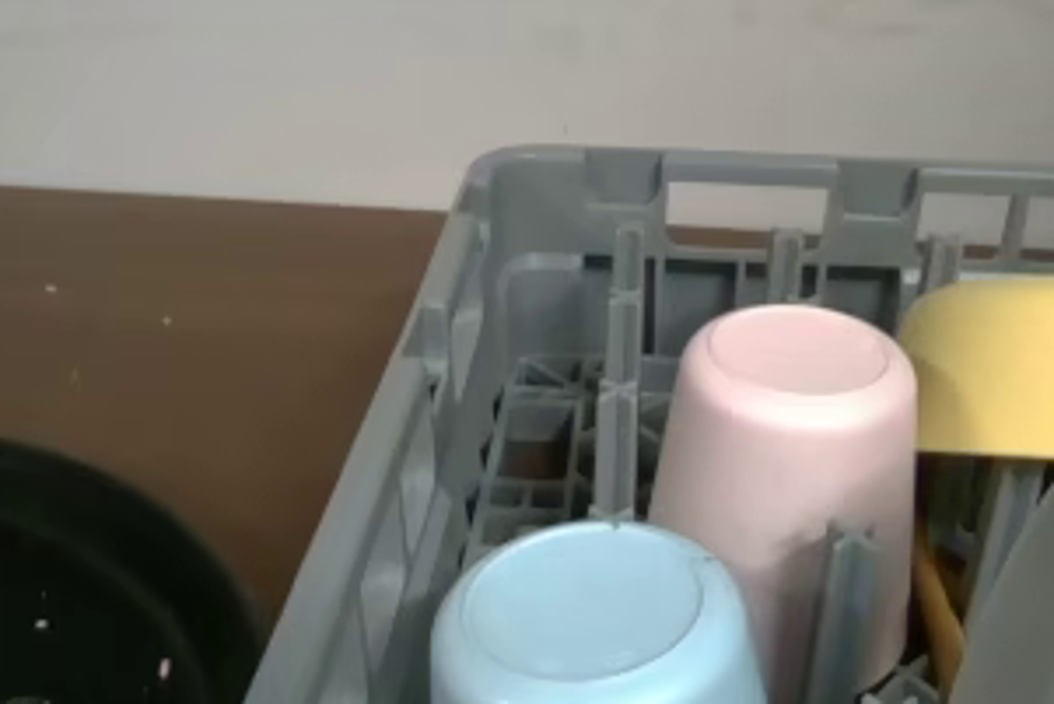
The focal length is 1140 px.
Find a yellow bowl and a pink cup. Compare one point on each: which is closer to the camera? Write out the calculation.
Yellow bowl: at (1034, 348), depth: about 29.4 cm
Pink cup: at (786, 460), depth: about 26.4 cm
Compare the depths: 26.4 < 29.4
Closer to the camera: pink cup
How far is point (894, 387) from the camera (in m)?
0.272
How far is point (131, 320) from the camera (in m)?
0.518
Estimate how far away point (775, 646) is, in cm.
28.1
